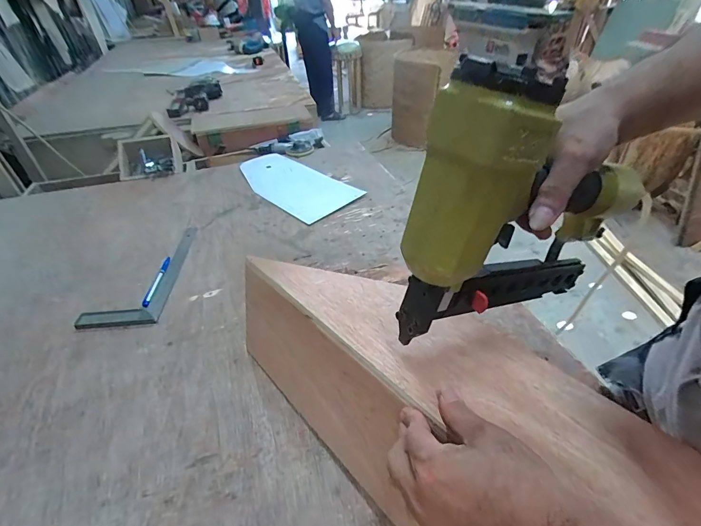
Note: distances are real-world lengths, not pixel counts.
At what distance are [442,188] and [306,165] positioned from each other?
0.869m

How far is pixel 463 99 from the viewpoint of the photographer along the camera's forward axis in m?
0.232

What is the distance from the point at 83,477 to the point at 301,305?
343 mm

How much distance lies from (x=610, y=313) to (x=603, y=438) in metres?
1.487

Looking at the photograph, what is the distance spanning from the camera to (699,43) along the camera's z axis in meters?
0.285

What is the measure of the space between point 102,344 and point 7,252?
38.2cm

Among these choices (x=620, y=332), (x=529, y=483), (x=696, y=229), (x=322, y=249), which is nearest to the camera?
(x=529, y=483)

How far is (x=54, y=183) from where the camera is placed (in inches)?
40.83

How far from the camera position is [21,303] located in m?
0.658

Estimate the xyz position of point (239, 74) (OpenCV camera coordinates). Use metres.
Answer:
(-0.578, -0.985, 1.881)

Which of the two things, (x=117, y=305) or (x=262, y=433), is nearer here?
(x=262, y=433)

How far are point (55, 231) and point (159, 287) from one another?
0.358 metres

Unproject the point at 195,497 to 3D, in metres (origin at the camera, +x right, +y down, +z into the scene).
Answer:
(-0.181, 0.273, 0.420)

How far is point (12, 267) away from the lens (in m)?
0.721

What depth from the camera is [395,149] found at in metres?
2.818

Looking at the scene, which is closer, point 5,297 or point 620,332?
point 5,297

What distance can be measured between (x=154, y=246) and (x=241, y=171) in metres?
0.351

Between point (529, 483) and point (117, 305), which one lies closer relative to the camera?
point (529, 483)

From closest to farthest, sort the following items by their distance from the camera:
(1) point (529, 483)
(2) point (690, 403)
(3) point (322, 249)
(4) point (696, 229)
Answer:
(1) point (529, 483) → (2) point (690, 403) → (3) point (322, 249) → (4) point (696, 229)

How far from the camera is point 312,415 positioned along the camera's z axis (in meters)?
0.455

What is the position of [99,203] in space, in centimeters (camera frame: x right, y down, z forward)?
(-63.7, -15.1, 91.2)

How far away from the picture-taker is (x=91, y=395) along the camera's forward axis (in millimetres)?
518

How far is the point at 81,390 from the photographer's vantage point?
524 mm
